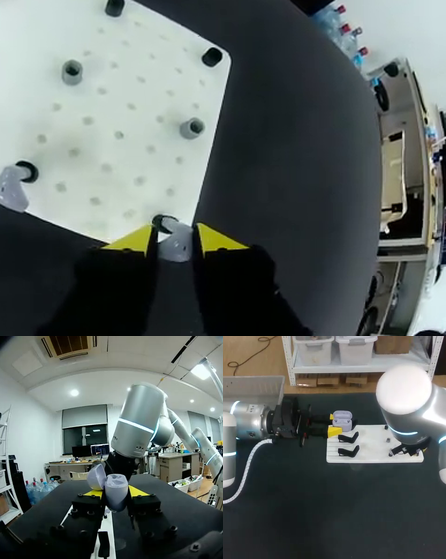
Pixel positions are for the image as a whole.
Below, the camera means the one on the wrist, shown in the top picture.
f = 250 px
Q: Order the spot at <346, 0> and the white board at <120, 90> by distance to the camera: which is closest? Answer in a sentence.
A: For the spot at <346, 0> versus the white board at <120, 90>, closer to the camera is the white board at <120, 90>.
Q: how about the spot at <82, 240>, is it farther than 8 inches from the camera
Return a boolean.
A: false
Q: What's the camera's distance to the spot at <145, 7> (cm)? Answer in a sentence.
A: The range from the camera to the spot at <145, 7> is 15.1 centimetres.
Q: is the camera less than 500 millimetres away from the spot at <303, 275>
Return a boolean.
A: true
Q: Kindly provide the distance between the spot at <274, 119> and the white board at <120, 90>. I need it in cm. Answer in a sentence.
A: The actual distance between the spot at <274, 119> and the white board at <120, 90> is close to 13.6 centimetres.
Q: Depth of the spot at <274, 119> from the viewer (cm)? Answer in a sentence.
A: Measured from the camera, the spot at <274, 119> is 21.4 centimetres away.
